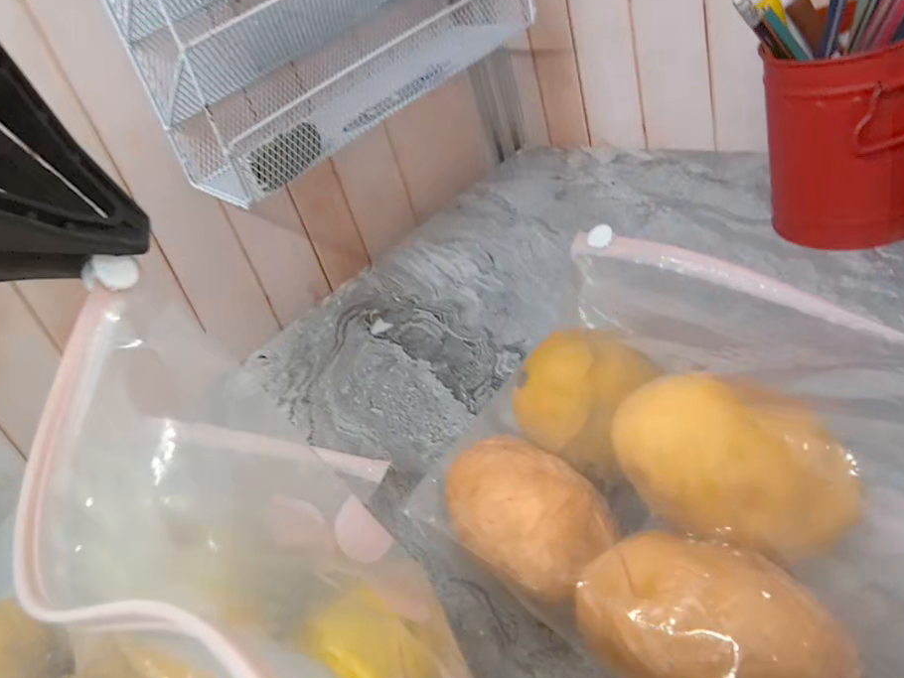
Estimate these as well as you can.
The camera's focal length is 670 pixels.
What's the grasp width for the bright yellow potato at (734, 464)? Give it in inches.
2 inches.
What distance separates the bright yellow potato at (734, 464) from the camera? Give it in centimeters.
25 centimeters.
